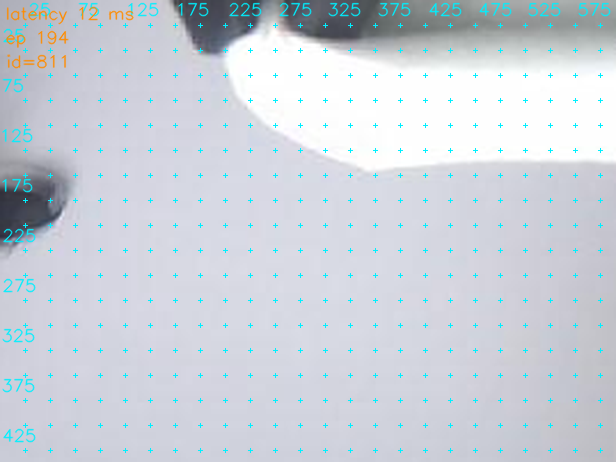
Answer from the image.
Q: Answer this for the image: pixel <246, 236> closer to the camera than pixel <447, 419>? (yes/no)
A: yes
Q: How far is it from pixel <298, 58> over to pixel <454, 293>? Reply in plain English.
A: The 3D distance between pixel <298, 58> and pixel <454, 293> comes to 4.0 ft.
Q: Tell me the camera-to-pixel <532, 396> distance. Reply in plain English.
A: Relative to the camera, pixel <532, 396> sits at a depth of 4.8 ft.
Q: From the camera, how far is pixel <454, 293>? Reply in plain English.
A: The camera sees pixel <454, 293> at a depth of 4.4 ft.
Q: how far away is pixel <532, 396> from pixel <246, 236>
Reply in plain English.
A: In the real scene, pixel <246, 236> and pixel <532, 396> are separated by 1.5 ft, point to point.
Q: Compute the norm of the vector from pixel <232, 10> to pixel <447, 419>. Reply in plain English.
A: Pixel <232, 10> and pixel <447, 419> sit about 4.7 ft from each other.
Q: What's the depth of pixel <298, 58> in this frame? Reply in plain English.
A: Looking through the camera, pixel <298, 58> is about 0.4 ft away.
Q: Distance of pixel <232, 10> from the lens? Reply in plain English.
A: The distance from the camera to pixel <232, 10> is 0.3 ft.
